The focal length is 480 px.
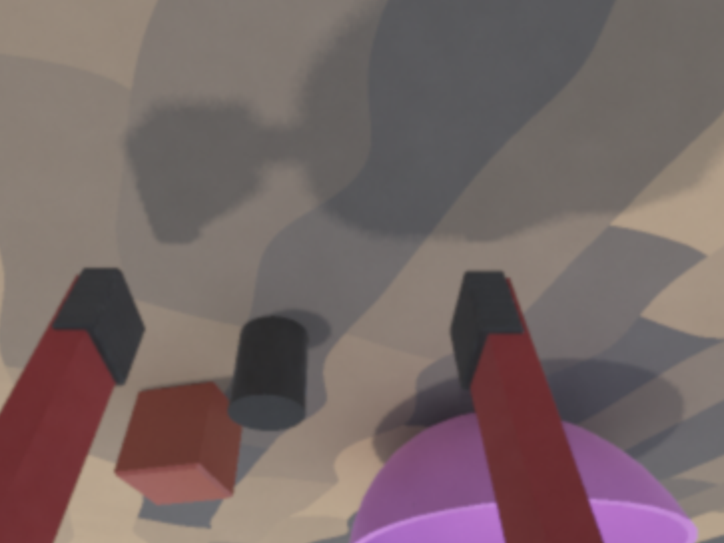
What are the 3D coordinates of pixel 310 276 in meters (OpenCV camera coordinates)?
(-0.016, 0.001, 0.145)

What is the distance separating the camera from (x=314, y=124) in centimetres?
10.6

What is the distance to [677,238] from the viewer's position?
0.459ft

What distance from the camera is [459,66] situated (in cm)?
9.7

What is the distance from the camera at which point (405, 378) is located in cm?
19.2

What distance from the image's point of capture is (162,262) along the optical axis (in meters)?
0.137

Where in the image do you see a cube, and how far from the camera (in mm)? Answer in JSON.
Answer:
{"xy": [180, 446], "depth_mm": 172}

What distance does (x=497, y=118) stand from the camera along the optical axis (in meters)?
0.107

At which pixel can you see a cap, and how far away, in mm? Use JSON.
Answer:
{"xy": [270, 374], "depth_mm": 145}

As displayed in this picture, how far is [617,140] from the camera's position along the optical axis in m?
0.114

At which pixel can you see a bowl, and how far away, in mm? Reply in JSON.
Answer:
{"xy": [475, 536], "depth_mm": 261}

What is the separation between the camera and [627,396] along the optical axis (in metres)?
0.209
